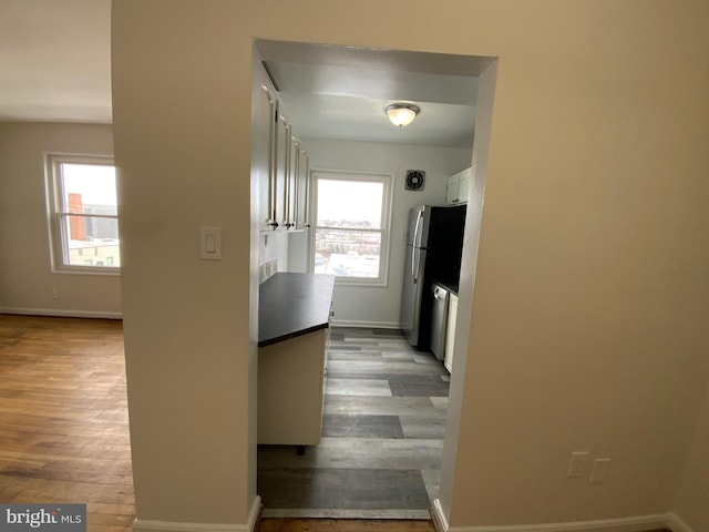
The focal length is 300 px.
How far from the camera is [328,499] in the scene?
5.25 ft

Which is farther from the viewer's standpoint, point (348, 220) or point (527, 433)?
point (348, 220)

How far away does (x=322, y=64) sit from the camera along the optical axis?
1247 mm

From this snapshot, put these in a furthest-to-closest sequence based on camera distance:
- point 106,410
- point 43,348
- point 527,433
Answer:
point 43,348 > point 106,410 > point 527,433

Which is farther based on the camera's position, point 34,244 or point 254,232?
point 34,244

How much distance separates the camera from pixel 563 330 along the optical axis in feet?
4.23

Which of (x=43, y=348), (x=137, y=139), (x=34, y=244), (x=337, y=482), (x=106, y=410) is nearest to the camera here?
(x=137, y=139)

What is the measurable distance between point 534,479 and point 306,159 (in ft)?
10.7

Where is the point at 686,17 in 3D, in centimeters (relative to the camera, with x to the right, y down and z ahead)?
(124, -93, 113)

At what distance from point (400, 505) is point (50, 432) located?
7.57 feet

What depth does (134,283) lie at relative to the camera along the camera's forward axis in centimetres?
118

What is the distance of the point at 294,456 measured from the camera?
6.18 ft

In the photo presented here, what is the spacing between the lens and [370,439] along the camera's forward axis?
81.4 inches

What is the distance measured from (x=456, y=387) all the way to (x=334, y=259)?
120 inches

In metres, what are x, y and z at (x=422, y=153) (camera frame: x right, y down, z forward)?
(0.90, -1.49, 4.00)

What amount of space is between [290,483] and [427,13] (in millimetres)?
2291

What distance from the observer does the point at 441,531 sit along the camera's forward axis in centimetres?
143

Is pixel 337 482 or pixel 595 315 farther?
pixel 337 482

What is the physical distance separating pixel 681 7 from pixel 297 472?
2742 mm

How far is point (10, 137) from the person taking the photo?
3732 mm

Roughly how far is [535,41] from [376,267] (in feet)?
10.8

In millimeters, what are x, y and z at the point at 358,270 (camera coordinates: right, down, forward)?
(55, 71, 4273)

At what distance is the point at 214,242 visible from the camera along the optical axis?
45.5 inches
